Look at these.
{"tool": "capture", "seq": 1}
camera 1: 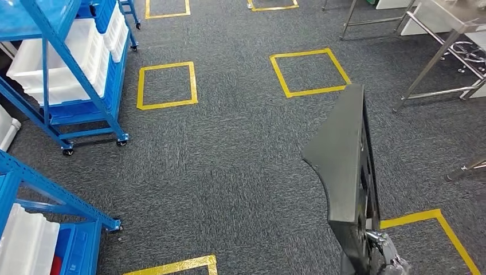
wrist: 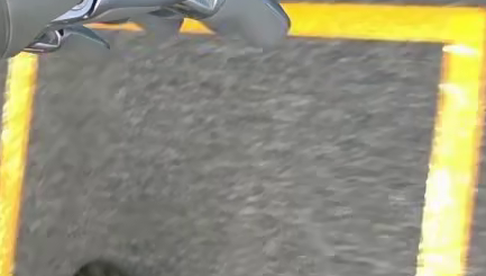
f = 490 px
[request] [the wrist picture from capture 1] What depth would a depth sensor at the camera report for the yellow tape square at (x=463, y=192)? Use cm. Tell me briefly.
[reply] Around 34.4 cm.
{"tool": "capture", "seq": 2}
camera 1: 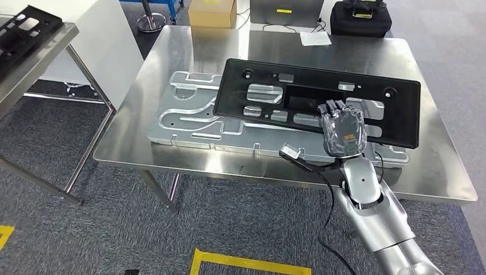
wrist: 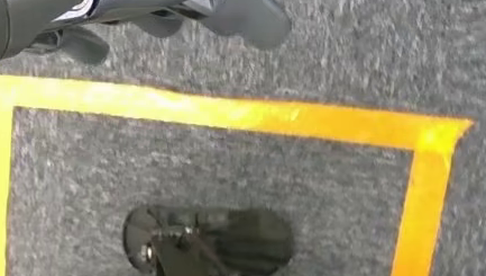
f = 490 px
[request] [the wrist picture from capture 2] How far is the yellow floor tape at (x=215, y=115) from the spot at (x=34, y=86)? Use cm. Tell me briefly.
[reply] Estimated: 16.2 cm.
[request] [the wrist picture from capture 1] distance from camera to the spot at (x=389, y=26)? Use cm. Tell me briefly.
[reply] It's about 36.3 cm away.
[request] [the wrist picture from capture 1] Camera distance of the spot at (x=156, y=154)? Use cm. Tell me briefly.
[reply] Approximately 38.5 cm.
